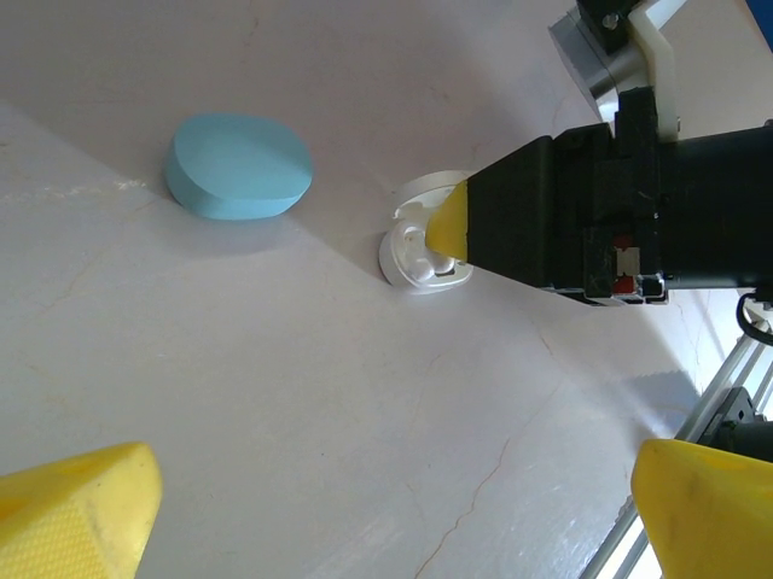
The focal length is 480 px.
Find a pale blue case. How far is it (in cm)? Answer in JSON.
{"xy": [239, 165], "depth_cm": 18.8}
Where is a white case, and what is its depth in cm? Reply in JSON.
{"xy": [417, 243], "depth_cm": 24.5}
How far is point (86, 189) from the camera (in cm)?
17.5
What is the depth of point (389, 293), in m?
0.247
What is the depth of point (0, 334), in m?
0.146
